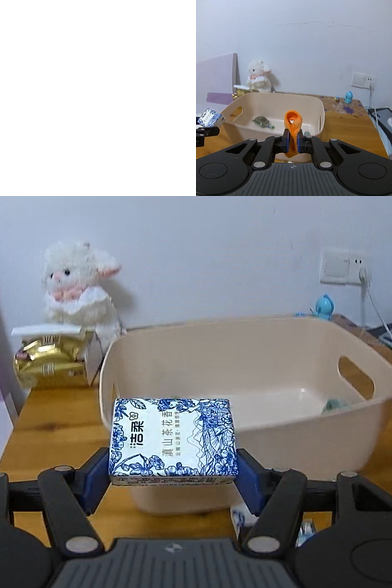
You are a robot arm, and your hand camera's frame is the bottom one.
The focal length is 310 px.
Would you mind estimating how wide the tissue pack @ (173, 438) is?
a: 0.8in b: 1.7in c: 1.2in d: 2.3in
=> d
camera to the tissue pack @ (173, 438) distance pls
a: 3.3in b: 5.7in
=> b
